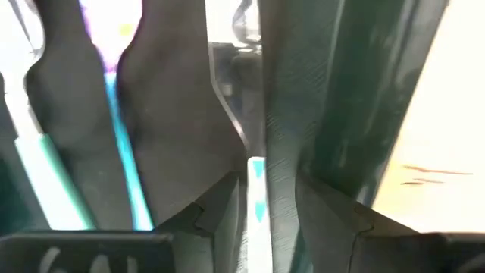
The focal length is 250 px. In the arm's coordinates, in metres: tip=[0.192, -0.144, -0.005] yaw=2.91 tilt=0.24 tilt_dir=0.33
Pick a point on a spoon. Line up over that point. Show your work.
Spoon: at (23, 45)
Spot straight below the gripper: (267, 179)
Offset right in the image ≈ -0.101 m
Offset up in the image ≈ 0.054 m
Image right, in the arm's axes = (cos(yaw), sin(yaw)) = (cos(2.91), sin(2.91)) = (-0.973, 0.230)
Image up, in the arm's axes = (-sin(yaw), cos(yaw)) = (-0.230, -0.973)
Move = offset right * image right + offset up * image up = -0.101 * (-0.973, 0.230) + 0.054 * (-0.230, -0.973) = (0.086, -0.076) m
Goal = tip + move = (0.192, -0.144) + (0.086, -0.076) = (0.278, -0.220) m
Distance to move = sqrt(0.086^2 + (-0.076)^2) = 0.115 m
Lined up before the move (within 0.02 m)? 0.115 >= 0.02, so no
